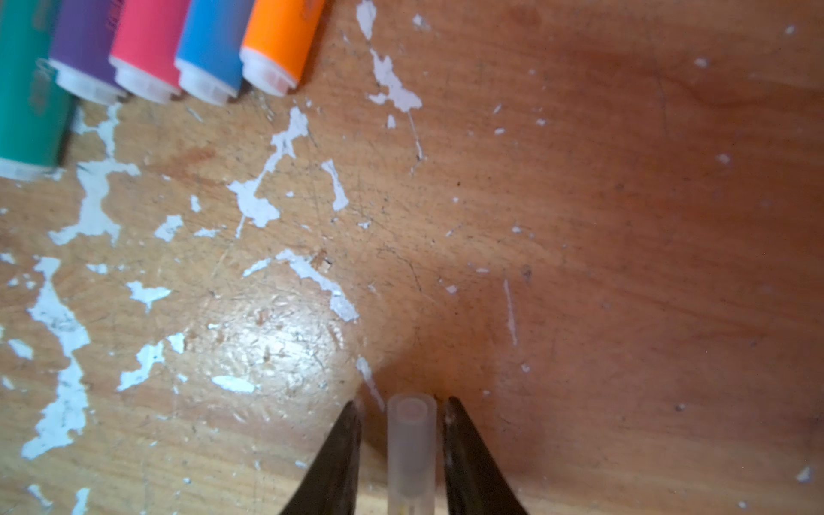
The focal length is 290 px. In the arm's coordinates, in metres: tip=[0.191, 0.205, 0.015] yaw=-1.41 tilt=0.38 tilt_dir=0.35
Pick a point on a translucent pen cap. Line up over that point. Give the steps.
Translucent pen cap: pixel (413, 408)
Where the gripper would land: (399, 410)
Offset right in the image ~ 0.004 m
Offset up in the image ~ 0.000 m
Image right, in the arm's axes = (cos(yaw), sin(yaw)) = (cos(-1.41), sin(-1.41)) = (0.160, -0.987)
Image up, in the arm's axes = (-sin(yaw), cos(yaw)) = (0.987, 0.160)
Move = offset right * image right + offset up * image up = 0.004 * (0.160, -0.987) + 0.000 * (0.987, 0.160) = (0.001, -0.004) m
Target = tip + move = (0.191, 0.205) + (0.001, -0.004) = (0.192, 0.201) m
Distance to move = sqrt(0.001**2 + (-0.004)**2) = 0.004 m
Lined up before moving (within 0.02 m)? 0.004 < 0.02, so yes
